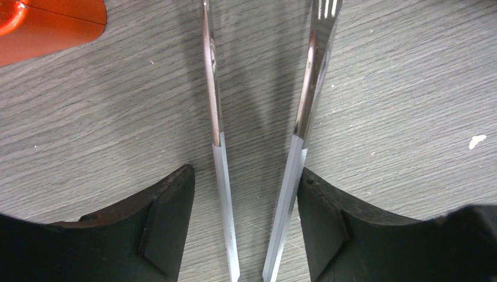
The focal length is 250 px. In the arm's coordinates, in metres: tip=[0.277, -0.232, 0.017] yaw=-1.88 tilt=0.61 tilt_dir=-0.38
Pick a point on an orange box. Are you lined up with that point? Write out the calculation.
Orange box: pixel (46, 26)
Where the gripper would land, going straight down: (243, 170)
Error right in the image ≈ -0.074 m
Error up in the image ≈ 0.073 m
Image right, in the arm's axes = (cos(yaw), sin(yaw)) = (cos(-1.88), sin(-1.88)) = (-0.304, -0.953)
Image up, in the arm's axes = (-sin(yaw), cos(yaw)) = (0.953, -0.304)
Move = error right × image right + error up × image up = -0.074 × (-0.304, -0.953) + 0.073 × (0.953, -0.304) = (0.092, 0.048) m
Target = tip + move = (0.277, -0.232) + (0.092, 0.048) = (0.369, -0.184) m
Distance to move = √(0.092² + 0.048²) = 0.104 m
Lined up (within 0.02 m)? 0.104 ≥ 0.02, so no
